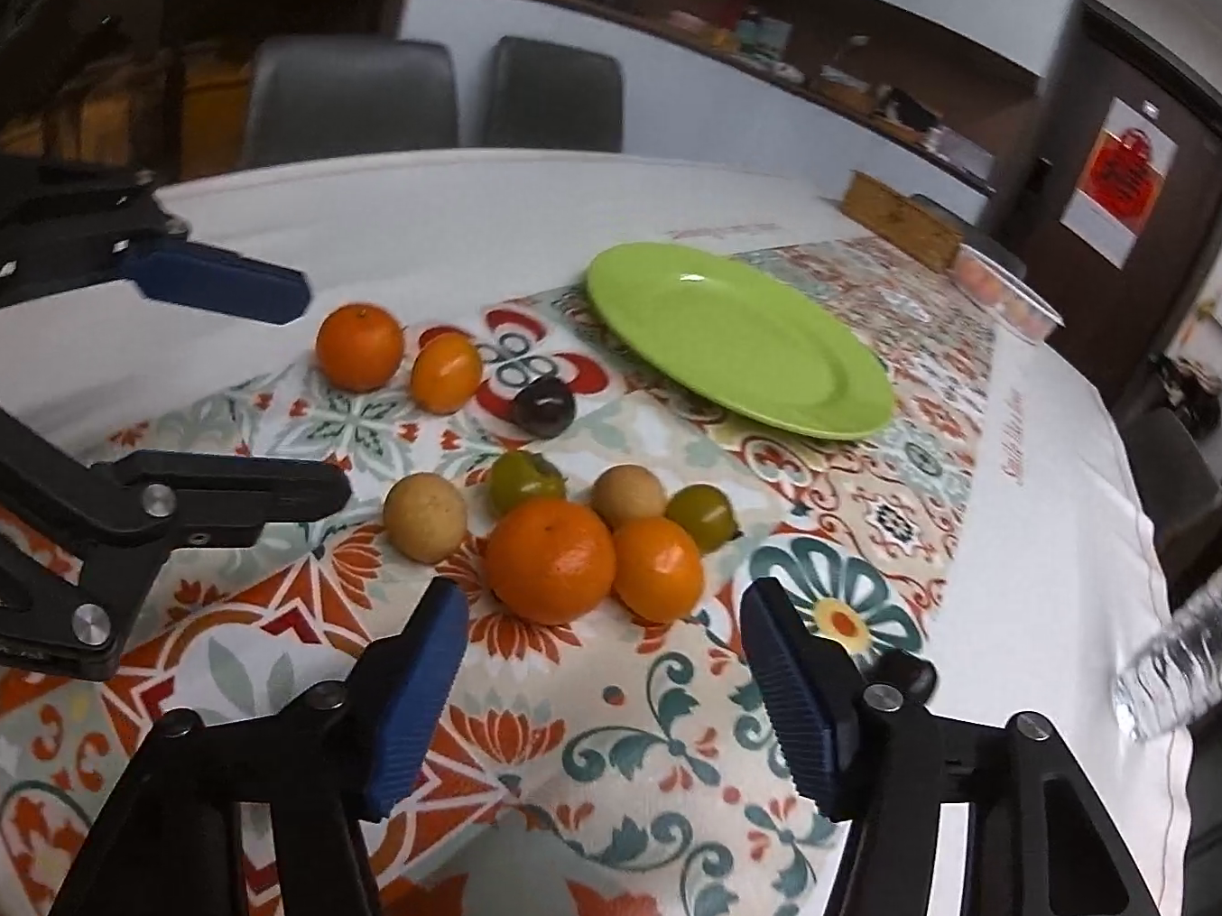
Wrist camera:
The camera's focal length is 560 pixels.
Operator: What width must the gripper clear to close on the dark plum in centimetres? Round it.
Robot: To fit around the dark plum, the fingers should spread 3 cm.
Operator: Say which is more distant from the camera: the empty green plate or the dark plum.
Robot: Comparing how far the empty green plate and the dark plum are from the camera, the farther is the empty green plate.
